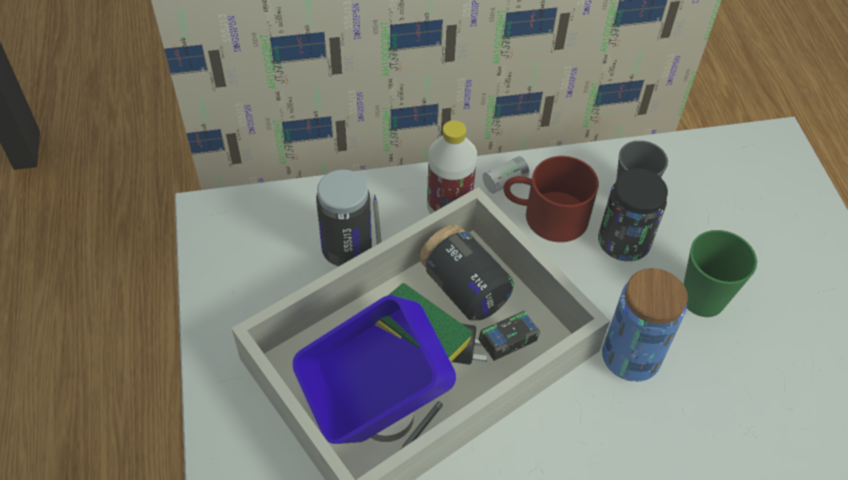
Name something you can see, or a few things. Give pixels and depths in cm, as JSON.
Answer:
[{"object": "jar", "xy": [343, 216], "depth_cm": 118.8}]

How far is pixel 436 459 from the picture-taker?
110.4cm

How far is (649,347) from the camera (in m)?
1.113

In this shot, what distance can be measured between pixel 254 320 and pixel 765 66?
1.859 meters

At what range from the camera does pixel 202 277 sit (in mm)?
1267

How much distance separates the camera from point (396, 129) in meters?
1.799

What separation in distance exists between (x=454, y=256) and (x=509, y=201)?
0.633 feet

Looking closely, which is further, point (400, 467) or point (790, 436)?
point (790, 436)

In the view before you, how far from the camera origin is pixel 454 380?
108.1 cm

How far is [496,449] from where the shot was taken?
113.0 cm

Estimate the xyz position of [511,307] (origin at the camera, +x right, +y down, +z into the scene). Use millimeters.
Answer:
(116, 89, 1246)

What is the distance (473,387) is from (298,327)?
236 millimetres

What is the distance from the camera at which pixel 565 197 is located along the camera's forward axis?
1.359m

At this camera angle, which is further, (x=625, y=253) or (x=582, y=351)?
(x=625, y=253)

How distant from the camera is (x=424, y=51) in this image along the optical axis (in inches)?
65.04

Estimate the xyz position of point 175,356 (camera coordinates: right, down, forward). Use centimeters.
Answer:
(-51.6, 24.2, 195.6)

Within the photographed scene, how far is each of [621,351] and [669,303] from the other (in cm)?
10.0

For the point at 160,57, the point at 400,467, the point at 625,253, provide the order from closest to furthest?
the point at 400,467 < the point at 625,253 < the point at 160,57
